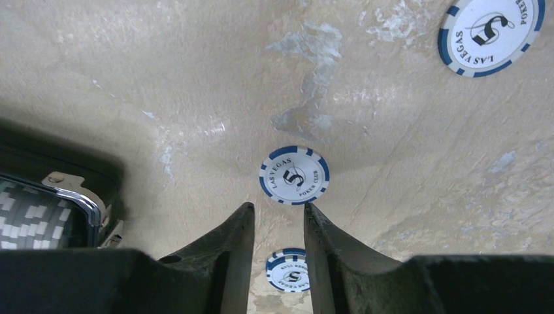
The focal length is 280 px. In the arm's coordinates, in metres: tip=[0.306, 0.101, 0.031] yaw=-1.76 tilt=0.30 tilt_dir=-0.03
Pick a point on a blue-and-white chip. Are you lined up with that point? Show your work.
Blue-and-white chip: at (489, 31)
Spot straight below the gripper: (280, 185)
Gap right in the picture ≈ 0.088 m
Gap up in the picture ≈ 0.085 m
Picture right, in the arm's axes = (cos(yaw), sin(yaw)) = (cos(-1.76), sin(-1.76)) = (-0.188, -0.982)
Picture up, in the arm's axes = (-sin(yaw), cos(yaw)) = (0.982, -0.188)
Move = gap right × picture right + gap up × picture up = 0.088 × (-0.188, -0.982) + 0.085 × (0.982, -0.188) = (0.067, -0.102) m
Target = tip + move = (0.306, 0.101) + (0.067, -0.102) = (0.373, -0.001) m
Distance to move = √(0.067² + (-0.102)²) = 0.122 m
Lined up (within 0.02 m)? 0.122 ≥ 0.02, so no
